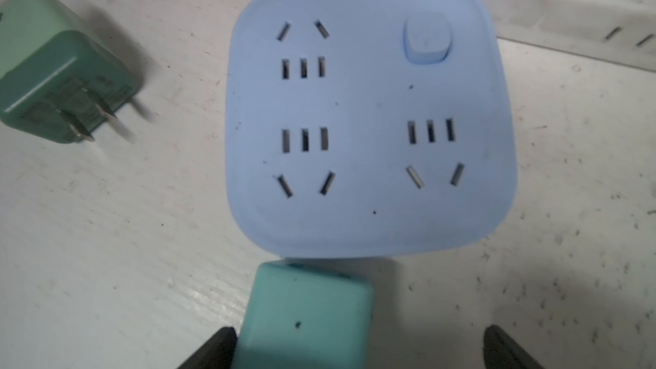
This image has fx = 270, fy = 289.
Suppose a light puff of air blows the light-blue square socket block at <364, 114> slightly toward the camera's left. Do the light-blue square socket block at <364, 114> and the loose green plug at <51, 69> end up further apart or closer together?
=> closer together
Would swinging the camera left bring the loose green plug at <51, 69> closer to the middle of the image?
=> yes
